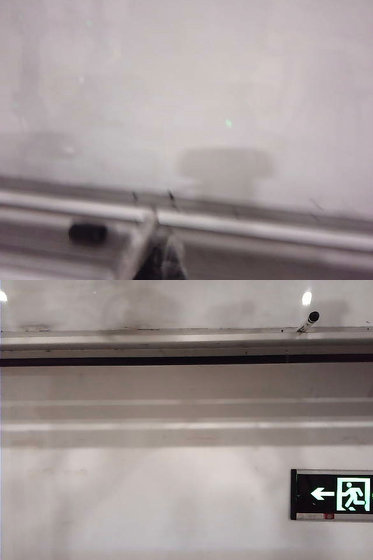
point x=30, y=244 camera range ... 28.1 centimetres
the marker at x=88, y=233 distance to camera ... 28.6 centimetres
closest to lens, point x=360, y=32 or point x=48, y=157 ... Point x=360, y=32
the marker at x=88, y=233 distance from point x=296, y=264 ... 19.9 centimetres
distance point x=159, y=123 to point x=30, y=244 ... 17.2 centimetres
